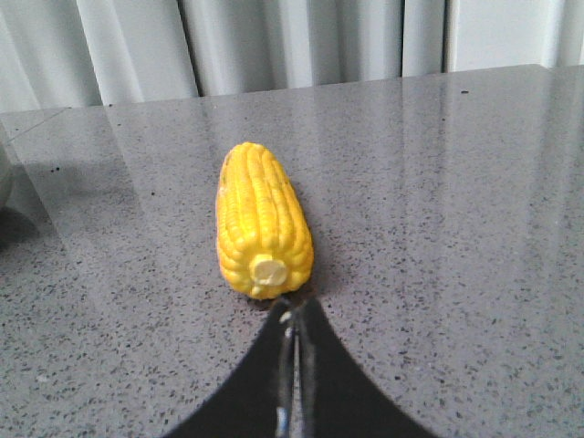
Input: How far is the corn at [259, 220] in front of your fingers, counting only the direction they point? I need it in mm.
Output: 109 millimeters
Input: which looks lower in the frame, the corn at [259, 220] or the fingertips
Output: the fingertips
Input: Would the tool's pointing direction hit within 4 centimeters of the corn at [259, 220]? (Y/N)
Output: Y
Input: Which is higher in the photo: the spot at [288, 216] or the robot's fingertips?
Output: the spot at [288, 216]
